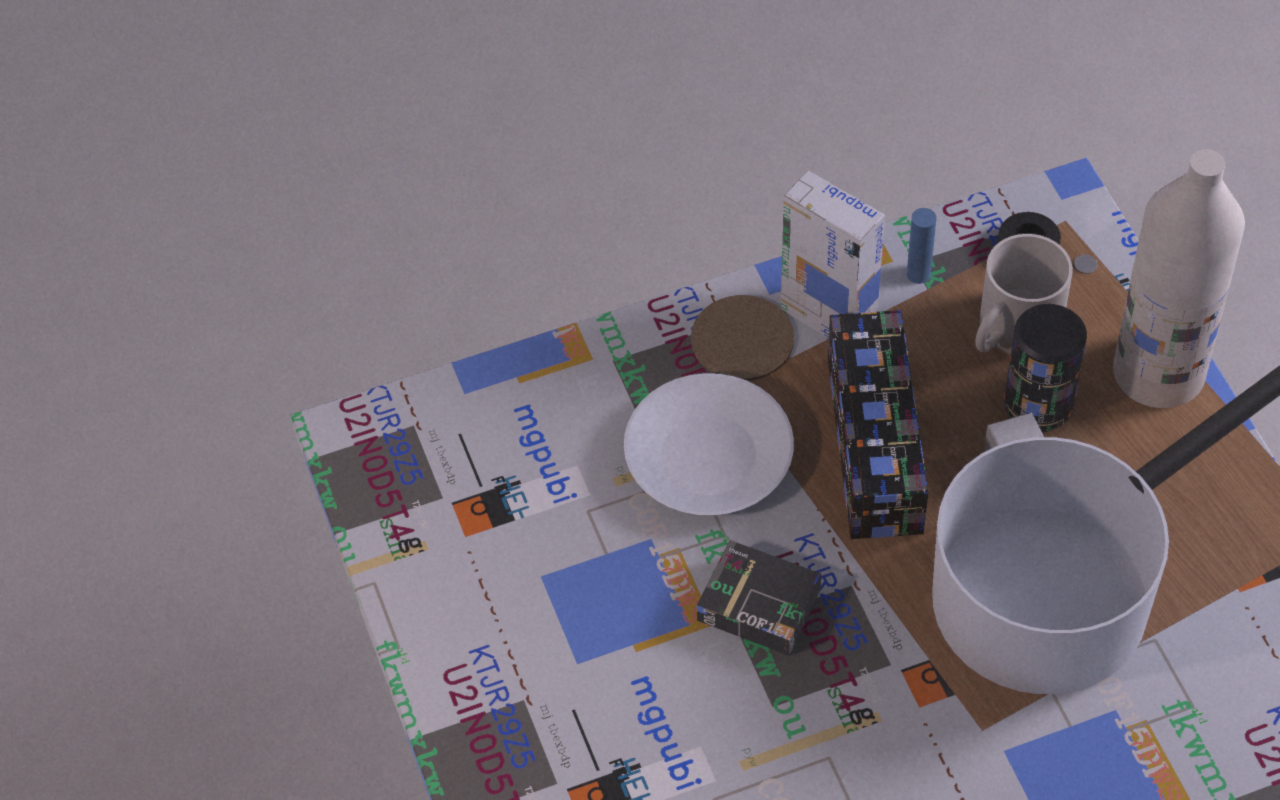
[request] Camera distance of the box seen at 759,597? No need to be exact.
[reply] 8 ft
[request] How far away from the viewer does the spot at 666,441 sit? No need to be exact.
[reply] 8 ft
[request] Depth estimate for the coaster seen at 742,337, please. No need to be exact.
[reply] 8 ft
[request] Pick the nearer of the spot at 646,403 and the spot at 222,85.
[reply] the spot at 646,403
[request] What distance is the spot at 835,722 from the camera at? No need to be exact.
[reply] 8 ft
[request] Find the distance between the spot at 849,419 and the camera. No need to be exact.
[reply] 8 ft
